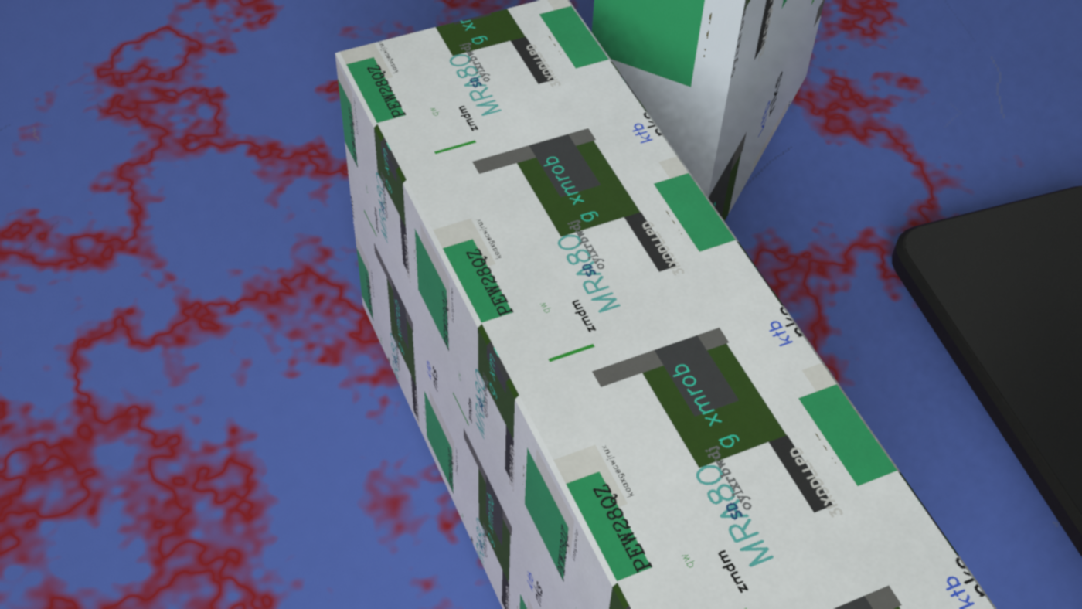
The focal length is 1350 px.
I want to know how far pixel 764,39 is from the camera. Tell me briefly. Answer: I'd estimate 12.9 in.
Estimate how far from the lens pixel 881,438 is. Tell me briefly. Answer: Depth: 13.1 in.
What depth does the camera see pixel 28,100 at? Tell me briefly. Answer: It's roughly 15.6 in from the lens.
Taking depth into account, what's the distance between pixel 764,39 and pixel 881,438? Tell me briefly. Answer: roughly 4.0 in
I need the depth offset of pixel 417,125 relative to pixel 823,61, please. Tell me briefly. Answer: Something like -5.8 in.
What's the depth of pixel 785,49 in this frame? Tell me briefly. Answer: Looks like 14.2 in.
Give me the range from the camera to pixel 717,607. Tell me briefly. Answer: Estimated at 8.2 in.
